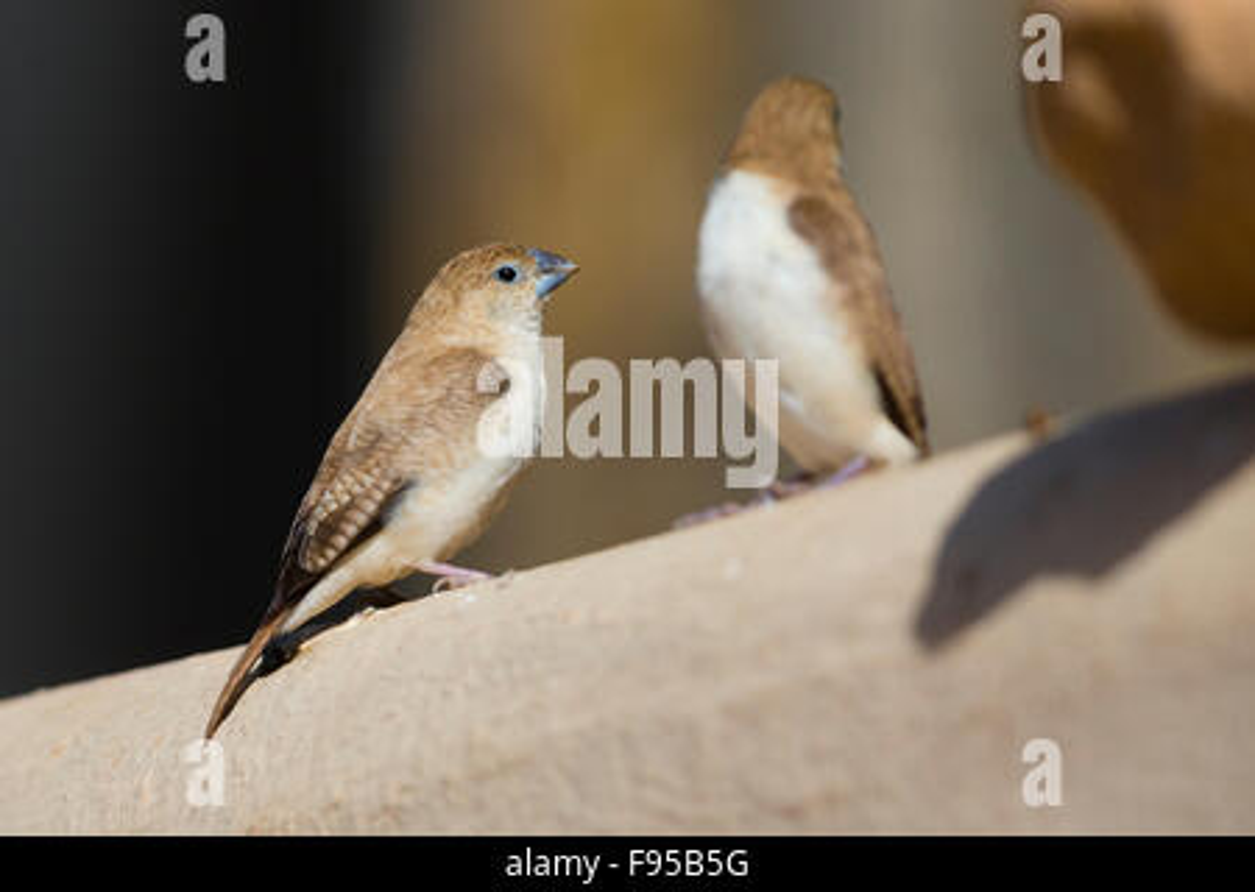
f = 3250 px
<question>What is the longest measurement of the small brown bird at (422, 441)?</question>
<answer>10.7 centimeters.</answer>
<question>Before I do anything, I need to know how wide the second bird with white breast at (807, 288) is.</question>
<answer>3.2 centimeters.</answer>
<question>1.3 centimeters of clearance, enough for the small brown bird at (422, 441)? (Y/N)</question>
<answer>N.</answer>
